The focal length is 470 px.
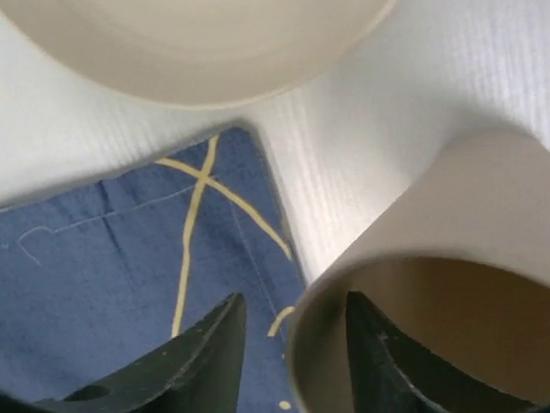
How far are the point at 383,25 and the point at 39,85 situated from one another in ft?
0.535

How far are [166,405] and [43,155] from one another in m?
0.217

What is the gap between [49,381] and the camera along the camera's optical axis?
12.42 inches

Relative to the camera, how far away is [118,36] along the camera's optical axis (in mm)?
216

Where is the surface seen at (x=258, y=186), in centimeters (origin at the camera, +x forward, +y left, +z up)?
(22.9, 0.7, 0.9)

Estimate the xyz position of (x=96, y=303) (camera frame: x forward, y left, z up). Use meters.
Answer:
(0.281, 0.105, -0.057)

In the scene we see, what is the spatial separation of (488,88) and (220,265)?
15.5 cm

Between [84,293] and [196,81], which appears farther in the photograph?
[84,293]

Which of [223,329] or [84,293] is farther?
[84,293]

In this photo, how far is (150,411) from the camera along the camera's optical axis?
6.1 cm

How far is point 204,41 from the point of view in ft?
0.690

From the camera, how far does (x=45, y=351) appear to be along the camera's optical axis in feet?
1.002

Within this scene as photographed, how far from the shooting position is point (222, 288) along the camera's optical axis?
10.15 inches

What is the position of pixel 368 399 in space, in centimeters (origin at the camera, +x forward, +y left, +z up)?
(9.9, -2.0, -4.2)

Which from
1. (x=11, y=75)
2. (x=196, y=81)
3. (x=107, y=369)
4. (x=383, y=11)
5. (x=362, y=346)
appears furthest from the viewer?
(x=107, y=369)

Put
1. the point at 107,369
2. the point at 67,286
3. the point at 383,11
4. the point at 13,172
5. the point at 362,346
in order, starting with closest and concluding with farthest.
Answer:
the point at 362,346 < the point at 383,11 < the point at 13,172 < the point at 67,286 < the point at 107,369

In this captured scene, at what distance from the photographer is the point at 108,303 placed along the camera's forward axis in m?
0.280

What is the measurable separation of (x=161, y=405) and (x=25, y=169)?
226mm

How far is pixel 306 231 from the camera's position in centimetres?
23.7

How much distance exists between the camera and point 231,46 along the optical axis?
0.209 meters

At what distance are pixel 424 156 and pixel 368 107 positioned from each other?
0.111 ft

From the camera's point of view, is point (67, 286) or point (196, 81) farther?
point (67, 286)

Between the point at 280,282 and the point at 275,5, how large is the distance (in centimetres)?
13.4
